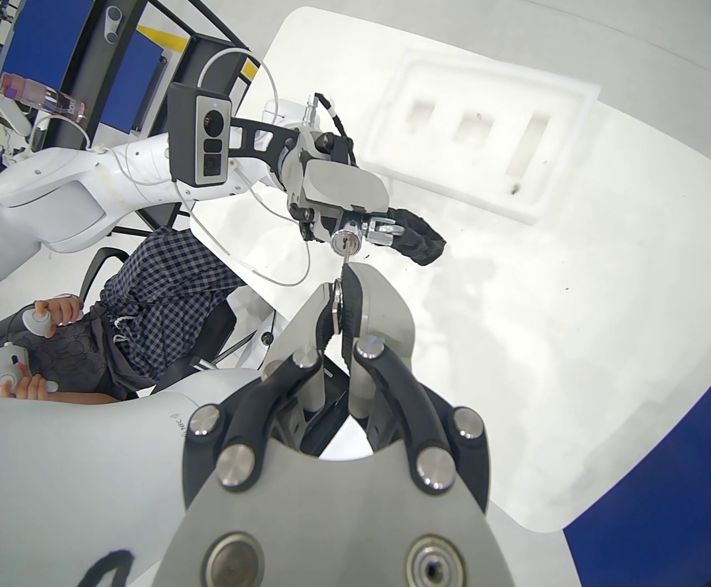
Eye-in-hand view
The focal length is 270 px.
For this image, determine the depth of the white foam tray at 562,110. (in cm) Roughly 36.0 centimeters.
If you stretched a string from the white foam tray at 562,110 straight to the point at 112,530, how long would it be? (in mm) 741 millimeters or so.
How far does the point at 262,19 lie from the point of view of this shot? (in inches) Roughly 53.0 inches from the viewpoint.
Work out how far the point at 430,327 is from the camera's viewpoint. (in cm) Roughly 46.7 centimeters.
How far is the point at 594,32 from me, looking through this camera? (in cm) Depth: 81.8 centimeters.
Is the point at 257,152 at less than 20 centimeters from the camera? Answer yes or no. No.
